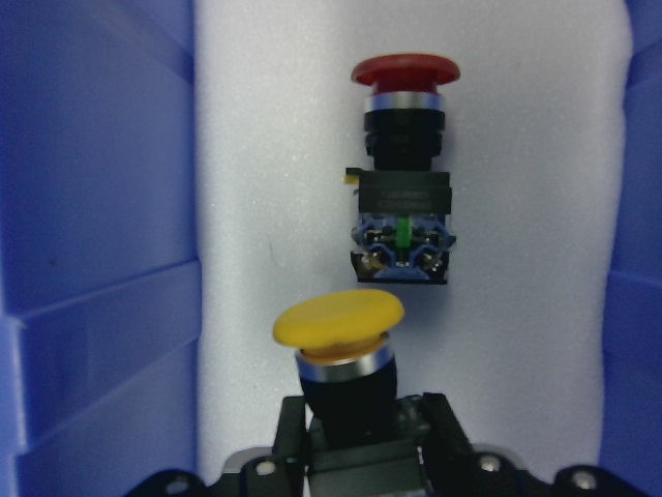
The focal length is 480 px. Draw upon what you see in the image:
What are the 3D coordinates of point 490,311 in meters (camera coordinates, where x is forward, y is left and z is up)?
(0.210, -0.069, -0.026)

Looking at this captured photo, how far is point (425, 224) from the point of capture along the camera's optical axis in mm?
176

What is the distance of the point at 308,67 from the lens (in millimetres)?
203

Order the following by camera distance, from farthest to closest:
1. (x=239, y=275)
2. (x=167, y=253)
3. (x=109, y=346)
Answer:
(x=239, y=275) → (x=167, y=253) → (x=109, y=346)

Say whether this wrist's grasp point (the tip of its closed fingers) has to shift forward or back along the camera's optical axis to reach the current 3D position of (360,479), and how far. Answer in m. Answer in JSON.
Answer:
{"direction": "back", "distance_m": 0.035}

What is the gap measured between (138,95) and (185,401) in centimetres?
12.7

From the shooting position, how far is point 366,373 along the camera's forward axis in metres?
0.136

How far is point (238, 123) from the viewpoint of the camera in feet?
0.680

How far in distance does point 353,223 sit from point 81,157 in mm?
110

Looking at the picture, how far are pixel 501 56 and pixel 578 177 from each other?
60 mm

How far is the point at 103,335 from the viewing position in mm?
147

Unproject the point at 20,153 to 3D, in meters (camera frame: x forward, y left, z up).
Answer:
(0.113, 0.074, 0.023)

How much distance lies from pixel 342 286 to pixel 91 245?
0.346 ft

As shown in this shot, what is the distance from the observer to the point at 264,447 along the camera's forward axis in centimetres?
12.4

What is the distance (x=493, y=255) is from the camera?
0.681 feet

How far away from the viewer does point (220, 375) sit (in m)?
0.217

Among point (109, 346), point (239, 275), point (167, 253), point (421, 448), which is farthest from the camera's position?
point (239, 275)

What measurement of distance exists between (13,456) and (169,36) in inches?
5.88

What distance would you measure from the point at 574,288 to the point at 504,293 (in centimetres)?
3.0

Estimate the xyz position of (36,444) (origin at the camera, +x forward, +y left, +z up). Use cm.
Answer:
(12.0, 7.5, -4.9)

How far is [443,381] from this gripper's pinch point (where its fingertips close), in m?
0.065

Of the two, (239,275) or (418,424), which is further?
(239,275)

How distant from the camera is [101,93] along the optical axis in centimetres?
14.3

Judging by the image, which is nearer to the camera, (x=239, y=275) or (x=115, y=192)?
(x=115, y=192)

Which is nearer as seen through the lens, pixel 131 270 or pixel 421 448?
pixel 421 448

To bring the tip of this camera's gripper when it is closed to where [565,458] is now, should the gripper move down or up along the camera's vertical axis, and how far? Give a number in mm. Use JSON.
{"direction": "down", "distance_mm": 35}

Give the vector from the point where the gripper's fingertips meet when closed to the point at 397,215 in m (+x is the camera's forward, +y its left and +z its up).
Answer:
(0.016, -0.011, 0.070)
